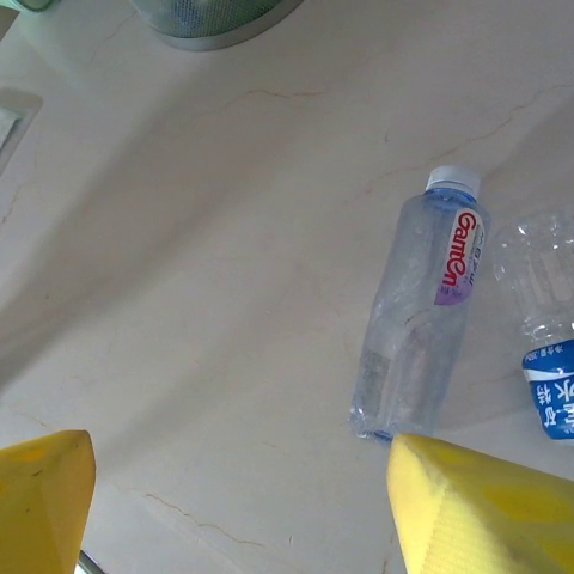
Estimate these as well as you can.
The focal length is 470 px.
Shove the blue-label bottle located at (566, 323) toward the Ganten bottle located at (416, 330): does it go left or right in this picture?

left

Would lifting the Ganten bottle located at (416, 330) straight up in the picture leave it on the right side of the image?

yes

